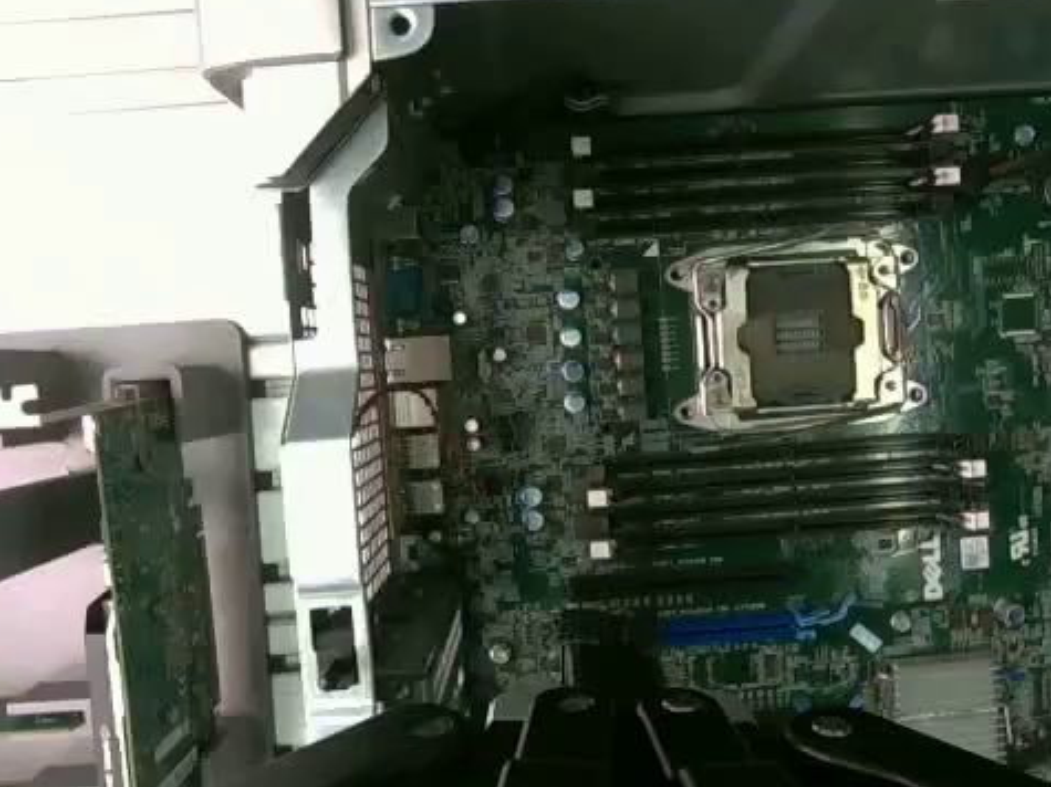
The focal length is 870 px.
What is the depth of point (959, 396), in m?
0.358
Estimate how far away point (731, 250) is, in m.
0.354
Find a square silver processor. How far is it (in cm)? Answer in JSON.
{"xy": [797, 319], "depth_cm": 35.4}
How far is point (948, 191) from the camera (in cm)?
34.2
